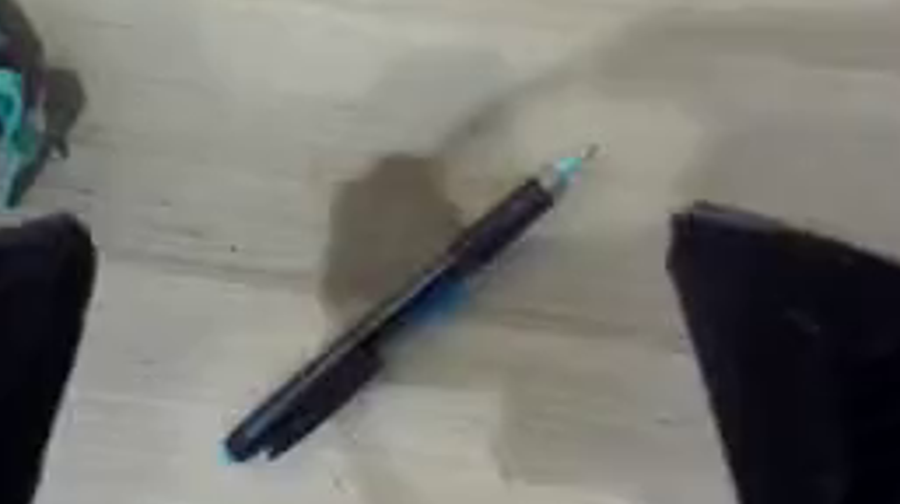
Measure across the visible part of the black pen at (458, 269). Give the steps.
Physical span ~ 14.3 cm
Opposite edges: (236, 460), (590, 157)
Apparent span = sqrt((590 - 236)**2 + (460 - 157)**2) = 466 px
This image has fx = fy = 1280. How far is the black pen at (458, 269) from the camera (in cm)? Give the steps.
Depth = focal length * physical span / apparent span = 1280 * 14.3 / 466 = 39.3 cm
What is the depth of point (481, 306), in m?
0.394
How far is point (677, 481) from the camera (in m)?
0.387
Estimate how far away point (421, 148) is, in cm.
39.6
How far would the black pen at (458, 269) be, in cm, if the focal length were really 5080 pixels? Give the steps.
Depth = focal length * physical span / apparent span = 5080 * 14.3 / 466 = 155.9 cm
